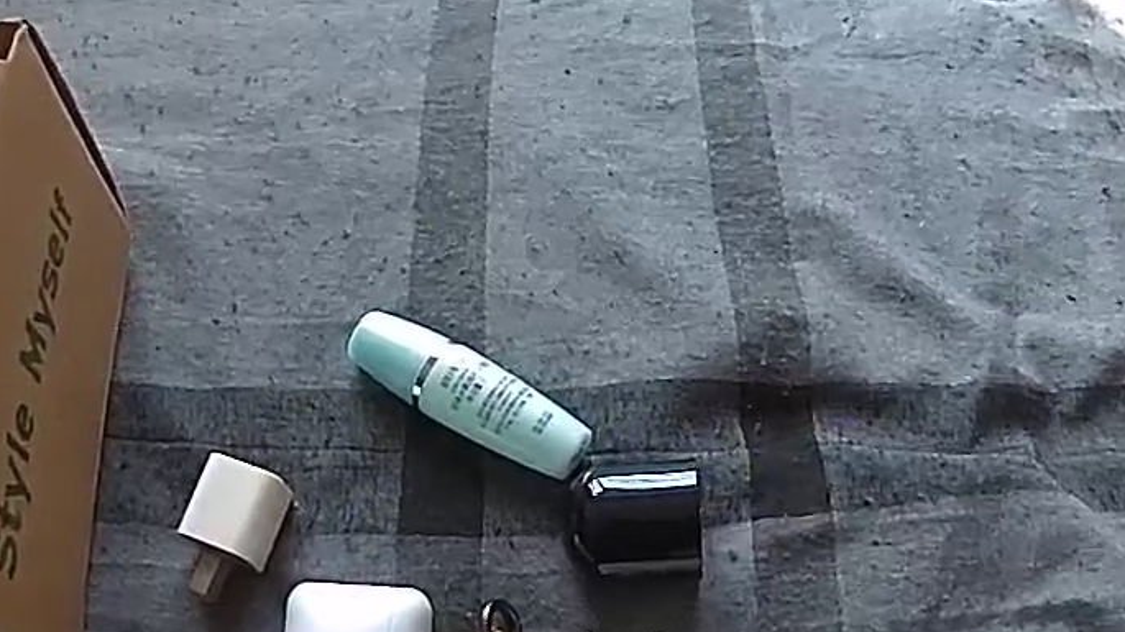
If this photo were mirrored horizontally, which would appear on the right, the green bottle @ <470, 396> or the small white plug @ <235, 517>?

the small white plug

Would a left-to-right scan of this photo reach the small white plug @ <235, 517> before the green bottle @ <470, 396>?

yes

